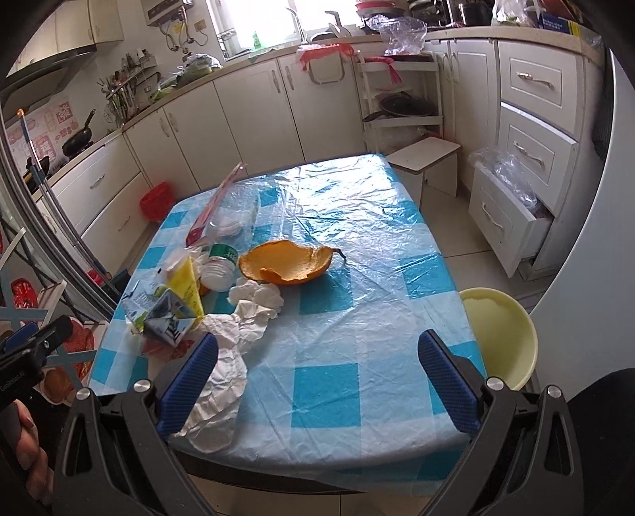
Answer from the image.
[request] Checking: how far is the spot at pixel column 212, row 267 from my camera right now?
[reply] 26.8 cm
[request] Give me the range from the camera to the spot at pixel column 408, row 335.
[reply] 19.6 cm
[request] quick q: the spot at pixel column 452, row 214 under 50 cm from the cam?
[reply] no
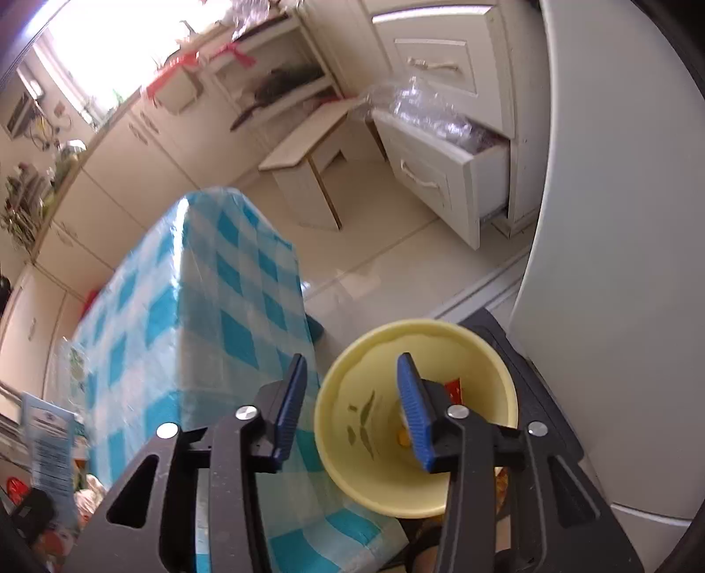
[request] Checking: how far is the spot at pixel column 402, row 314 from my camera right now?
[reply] 58.8 cm
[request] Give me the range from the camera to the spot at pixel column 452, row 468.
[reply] 6.3 cm
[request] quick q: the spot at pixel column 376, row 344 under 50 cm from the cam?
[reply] yes
